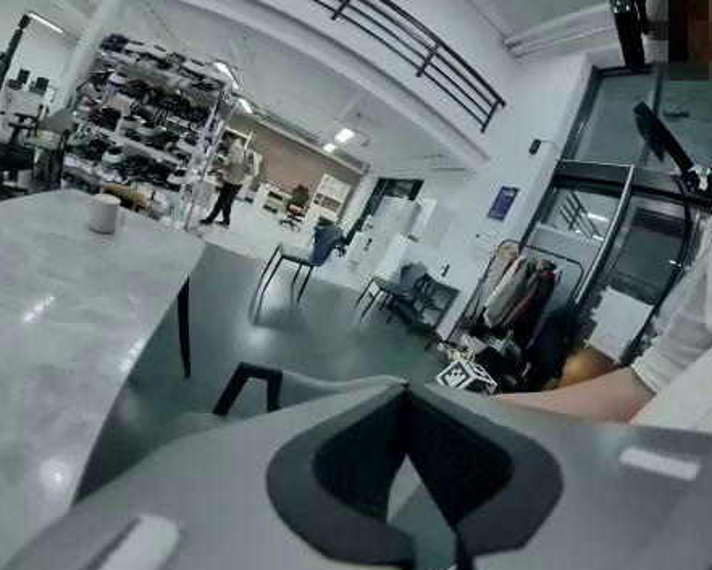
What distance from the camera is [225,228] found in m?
3.962

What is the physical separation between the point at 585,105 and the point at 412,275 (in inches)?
130.14

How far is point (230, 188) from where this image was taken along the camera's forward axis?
3.680 metres

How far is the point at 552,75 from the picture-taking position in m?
1.945

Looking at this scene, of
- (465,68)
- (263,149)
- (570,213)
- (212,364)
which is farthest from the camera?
(263,149)

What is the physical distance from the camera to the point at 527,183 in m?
2.191

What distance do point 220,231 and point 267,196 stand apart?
1913 mm

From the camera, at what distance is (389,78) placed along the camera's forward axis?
2.216 metres

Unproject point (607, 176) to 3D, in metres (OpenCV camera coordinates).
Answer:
(2.478, -1.085, 1.491)

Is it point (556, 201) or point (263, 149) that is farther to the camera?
point (263, 149)

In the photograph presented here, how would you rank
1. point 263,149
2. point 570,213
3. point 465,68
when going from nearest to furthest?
point 570,213 < point 465,68 < point 263,149

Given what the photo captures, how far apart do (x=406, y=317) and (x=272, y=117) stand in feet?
16.746

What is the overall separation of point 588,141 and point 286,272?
165.13 inches

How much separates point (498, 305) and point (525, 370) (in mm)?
608

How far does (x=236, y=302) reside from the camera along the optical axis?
6.465ft

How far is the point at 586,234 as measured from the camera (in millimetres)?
1767

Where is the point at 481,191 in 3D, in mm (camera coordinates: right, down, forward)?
(1659, -1270, 2829)

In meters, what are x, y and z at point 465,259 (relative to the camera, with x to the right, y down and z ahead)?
(1.360, -0.318, 2.813)

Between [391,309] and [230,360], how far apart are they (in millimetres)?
2344

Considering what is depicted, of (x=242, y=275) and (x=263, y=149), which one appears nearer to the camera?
(x=242, y=275)

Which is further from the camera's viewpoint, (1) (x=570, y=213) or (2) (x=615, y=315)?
(1) (x=570, y=213)

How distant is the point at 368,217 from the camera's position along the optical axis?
4936mm

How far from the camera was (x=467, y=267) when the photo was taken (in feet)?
9.076
